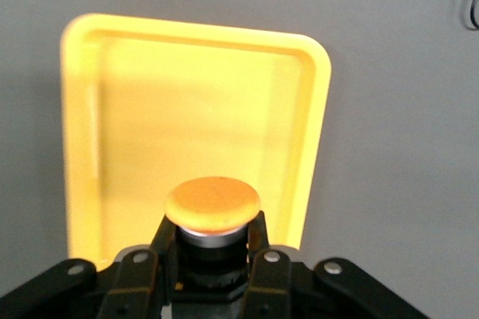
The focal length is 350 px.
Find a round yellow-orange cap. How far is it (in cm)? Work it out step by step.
Location: (206, 205)
Edge pixels: (165, 205), (259, 205)
Apparent span = 259 - 165 = 94 px
Real span ~ 3.8 cm
Depth = focal length * real span / apparent span = 350 * 3.8 / 94 = 14.1 cm
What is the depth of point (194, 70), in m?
0.376
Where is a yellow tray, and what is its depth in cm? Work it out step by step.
Location: (171, 101)
Edge pixels: (64, 140), (317, 140)
Apparent span = 317 - 64 = 253 px
Real span ~ 26.7 cm
Depth = focal length * real span / apparent span = 350 * 26.7 / 253 = 36.9 cm
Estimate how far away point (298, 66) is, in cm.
37.3
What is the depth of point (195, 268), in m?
0.141
